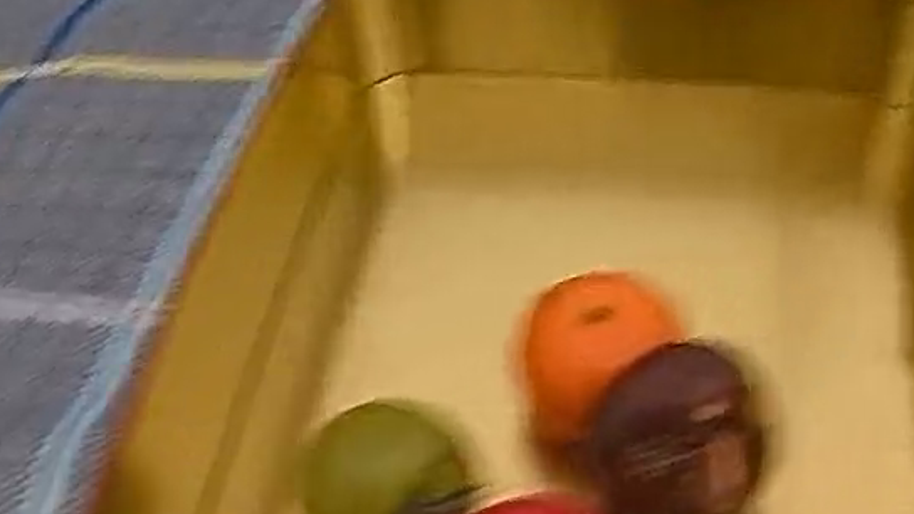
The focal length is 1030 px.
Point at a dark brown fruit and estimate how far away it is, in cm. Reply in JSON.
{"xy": [672, 444], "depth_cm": 19.1}
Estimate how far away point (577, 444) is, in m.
0.220
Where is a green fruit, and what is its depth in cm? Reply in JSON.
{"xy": [383, 467], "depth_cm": 19.6}
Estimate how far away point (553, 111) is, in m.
0.302
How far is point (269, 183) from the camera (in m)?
0.246
